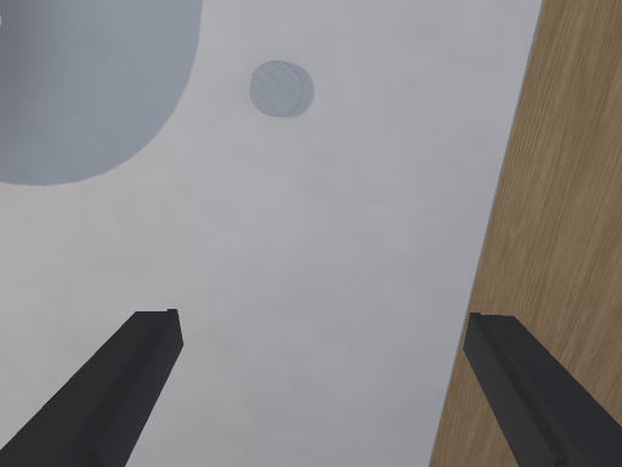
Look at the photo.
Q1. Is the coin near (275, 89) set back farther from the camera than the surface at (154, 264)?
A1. nope

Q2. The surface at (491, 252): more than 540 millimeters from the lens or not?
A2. yep

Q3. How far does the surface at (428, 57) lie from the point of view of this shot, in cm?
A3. 16.8 centimeters

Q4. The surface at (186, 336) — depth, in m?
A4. 0.231 meters

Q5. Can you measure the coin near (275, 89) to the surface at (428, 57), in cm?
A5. 6.7 centimeters

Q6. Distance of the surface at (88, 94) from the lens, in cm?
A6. 17.4 centimeters

